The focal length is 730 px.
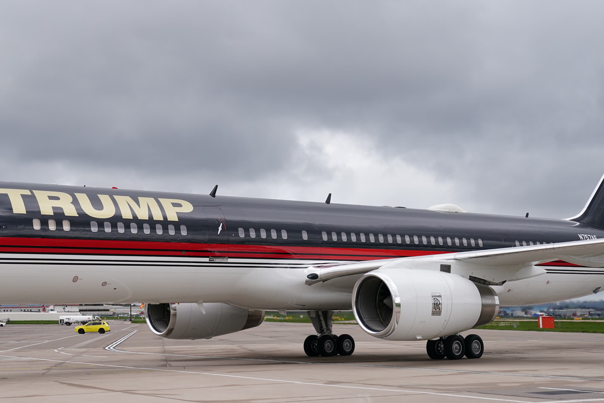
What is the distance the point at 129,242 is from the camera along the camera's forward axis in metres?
17.1

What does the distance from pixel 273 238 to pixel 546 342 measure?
18218 mm

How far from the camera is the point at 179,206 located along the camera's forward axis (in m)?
18.7

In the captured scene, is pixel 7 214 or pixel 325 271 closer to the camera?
pixel 7 214

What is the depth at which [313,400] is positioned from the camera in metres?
11.2

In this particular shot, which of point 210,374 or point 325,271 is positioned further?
point 325,271

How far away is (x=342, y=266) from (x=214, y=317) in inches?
166

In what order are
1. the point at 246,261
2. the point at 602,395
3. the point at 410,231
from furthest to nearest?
the point at 410,231 → the point at 246,261 → the point at 602,395

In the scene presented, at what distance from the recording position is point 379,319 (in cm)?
1893

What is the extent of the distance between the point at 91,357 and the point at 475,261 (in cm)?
1265

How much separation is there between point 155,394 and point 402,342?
21705 mm

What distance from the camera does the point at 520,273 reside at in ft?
68.7

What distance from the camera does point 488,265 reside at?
795 inches

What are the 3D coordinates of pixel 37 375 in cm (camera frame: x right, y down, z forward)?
(-613, 405, 1639)

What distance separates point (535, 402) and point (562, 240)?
16.5m

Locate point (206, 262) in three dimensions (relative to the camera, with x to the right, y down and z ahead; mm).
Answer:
(-2428, 1565, 18371)

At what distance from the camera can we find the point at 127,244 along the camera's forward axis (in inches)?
669

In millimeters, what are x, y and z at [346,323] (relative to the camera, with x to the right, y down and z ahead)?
(4693, 13109, 78826)

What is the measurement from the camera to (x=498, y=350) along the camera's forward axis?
25998 mm

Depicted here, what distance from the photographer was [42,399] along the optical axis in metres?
11.4

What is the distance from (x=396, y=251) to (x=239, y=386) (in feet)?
33.2

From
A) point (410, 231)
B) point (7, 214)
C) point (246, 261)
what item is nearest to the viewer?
point (7, 214)
